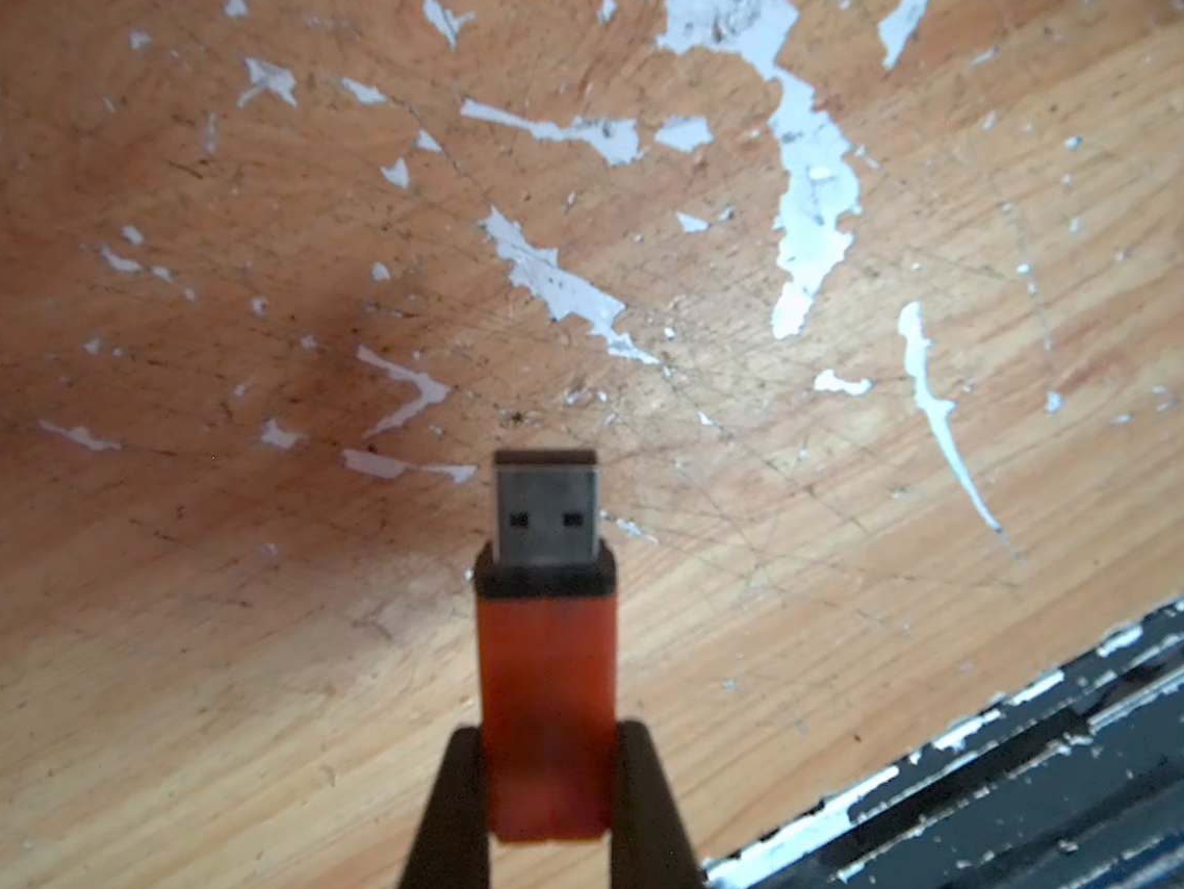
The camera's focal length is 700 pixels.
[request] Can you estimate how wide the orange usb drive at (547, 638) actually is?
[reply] 1.7 centimeters
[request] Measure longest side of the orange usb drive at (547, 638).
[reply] 4.8 centimeters
